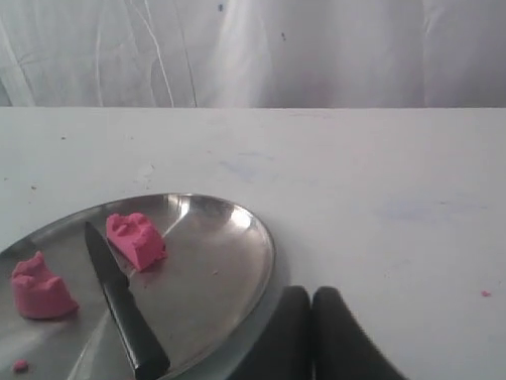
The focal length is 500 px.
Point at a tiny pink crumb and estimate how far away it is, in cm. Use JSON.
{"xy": [21, 365], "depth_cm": 33.9}
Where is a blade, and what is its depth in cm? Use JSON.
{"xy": [108, 271], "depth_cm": 39.8}
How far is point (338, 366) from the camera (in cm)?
7.6
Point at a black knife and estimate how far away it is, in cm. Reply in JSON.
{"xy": [146, 355], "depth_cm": 30.8}
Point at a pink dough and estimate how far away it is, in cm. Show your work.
Pixel: (41, 293)
Endpoints: (16, 305), (60, 278)
Size in the image = sqrt((60 - 16)^2 + (305 - 278)^2) = 52 px
Real size: about 3.9 cm
Depth = focal length * real size / size in the image = 500 * 3.9 / 52 = 37.5 cm
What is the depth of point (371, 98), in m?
0.806
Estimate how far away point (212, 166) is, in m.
0.611
